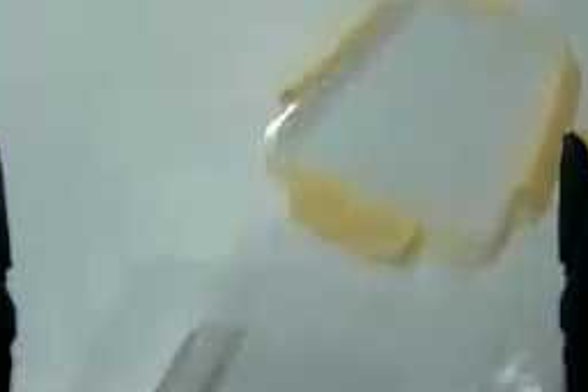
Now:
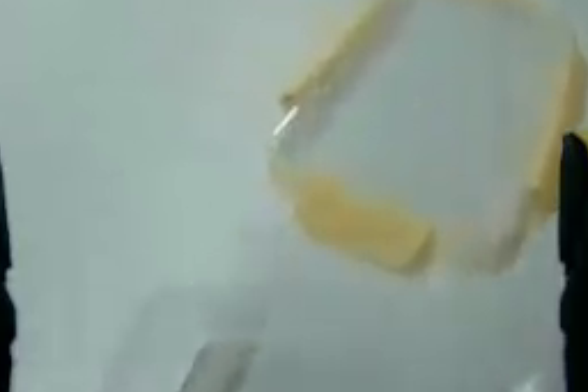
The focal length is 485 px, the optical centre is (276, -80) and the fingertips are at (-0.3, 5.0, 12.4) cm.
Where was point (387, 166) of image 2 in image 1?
[380, 161]
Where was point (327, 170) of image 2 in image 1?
[325, 166]
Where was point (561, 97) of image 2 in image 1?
[553, 103]
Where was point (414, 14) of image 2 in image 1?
[415, 21]
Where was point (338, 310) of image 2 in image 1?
[327, 298]
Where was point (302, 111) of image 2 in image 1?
[300, 106]
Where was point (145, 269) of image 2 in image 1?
[141, 254]
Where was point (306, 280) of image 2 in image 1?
[298, 269]
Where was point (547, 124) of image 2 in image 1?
[539, 128]
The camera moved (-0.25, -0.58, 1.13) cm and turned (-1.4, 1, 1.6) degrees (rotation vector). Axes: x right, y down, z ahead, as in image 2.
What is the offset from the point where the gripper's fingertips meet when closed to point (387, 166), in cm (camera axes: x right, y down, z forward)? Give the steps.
Match in image 1: (380, 161)
Lens distortion: too large to triangulate
Depth ≈ 22.4 cm
Right of the camera ≈ 5.8 cm
Down from the camera ≈ 12.8 cm
From the fingertips = (right, down, depth) − fingertips = (5.8, 12.8, 22.4) − (-0.3, 5.0, 12.4) = (6.1, 7.8, 10.0) cm
Between the fingers? no
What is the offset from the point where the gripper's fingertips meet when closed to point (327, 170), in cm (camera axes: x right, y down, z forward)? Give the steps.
Match in image 1: (325, 166)
Lens distortion: too large to triangulate
Depth ≈ 22.5 cm
Right of the camera ≈ 2.6 cm
Down from the camera ≈ 12.9 cm
From the fingertips = (right, down, depth) − fingertips = (2.6, 12.9, 22.5) − (-0.3, 5.0, 12.4) = (2.9, 7.9, 10.1) cm
Between the fingers? no
